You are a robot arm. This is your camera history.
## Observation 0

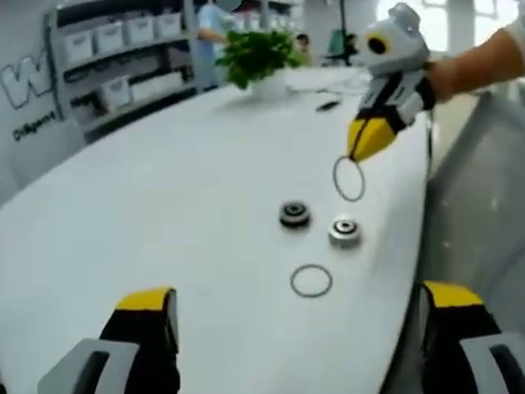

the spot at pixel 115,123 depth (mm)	2258
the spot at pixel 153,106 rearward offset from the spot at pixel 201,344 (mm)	2362
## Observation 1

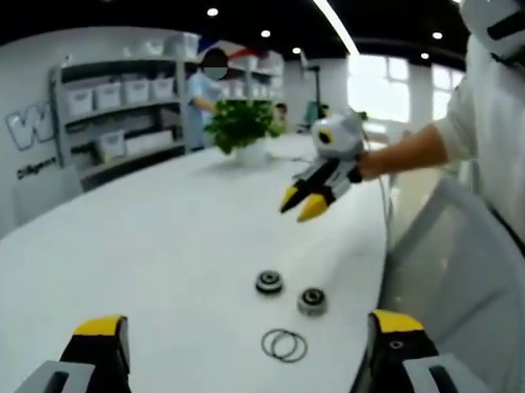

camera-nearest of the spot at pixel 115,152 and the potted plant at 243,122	potted plant at 243,122
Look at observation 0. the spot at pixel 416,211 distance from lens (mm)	303
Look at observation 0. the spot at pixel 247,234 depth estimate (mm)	325
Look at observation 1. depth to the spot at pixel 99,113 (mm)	1544
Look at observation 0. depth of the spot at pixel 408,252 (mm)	249
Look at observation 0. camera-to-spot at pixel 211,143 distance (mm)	616
